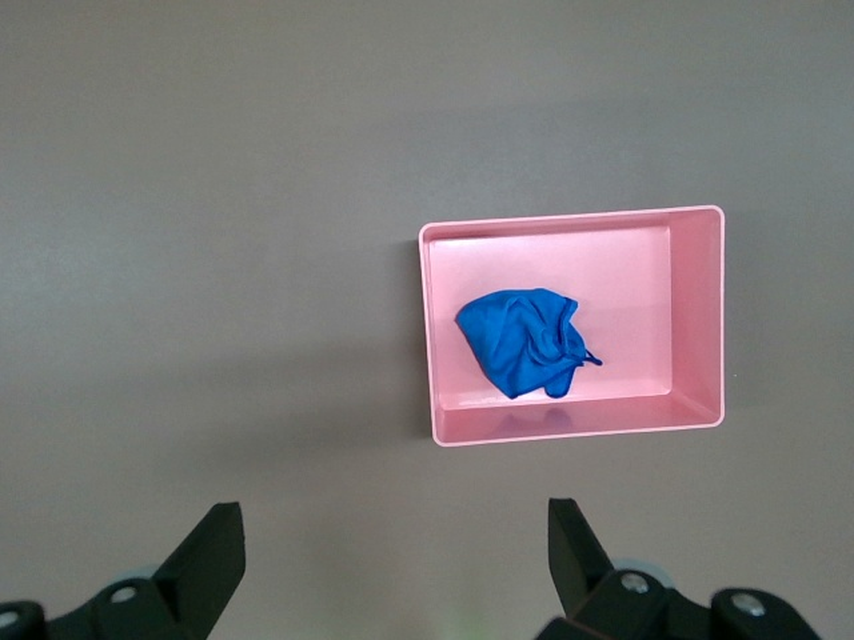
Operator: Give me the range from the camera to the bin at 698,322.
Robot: 59.5 cm.
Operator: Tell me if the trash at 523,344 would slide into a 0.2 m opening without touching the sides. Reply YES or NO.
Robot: YES.
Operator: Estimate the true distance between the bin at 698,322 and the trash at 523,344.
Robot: 20.3 cm.
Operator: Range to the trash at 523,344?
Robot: 61.7 cm.
